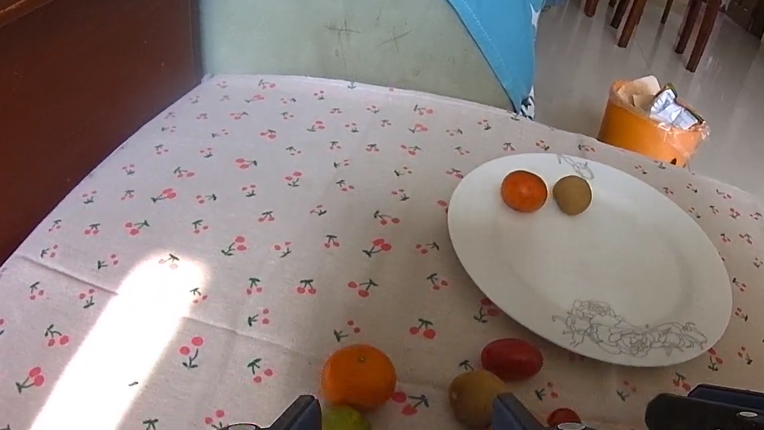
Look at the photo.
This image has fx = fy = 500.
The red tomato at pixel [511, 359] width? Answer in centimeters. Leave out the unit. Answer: 2.2
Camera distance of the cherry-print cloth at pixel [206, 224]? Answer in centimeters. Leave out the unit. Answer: 30.0
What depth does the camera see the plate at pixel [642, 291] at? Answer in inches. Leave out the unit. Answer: 12.0
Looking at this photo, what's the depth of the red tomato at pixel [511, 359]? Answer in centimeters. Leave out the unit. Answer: 24.4
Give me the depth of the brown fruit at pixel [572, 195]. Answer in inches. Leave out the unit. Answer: 13.5
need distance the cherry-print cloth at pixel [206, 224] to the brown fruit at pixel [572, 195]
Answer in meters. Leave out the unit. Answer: 0.250
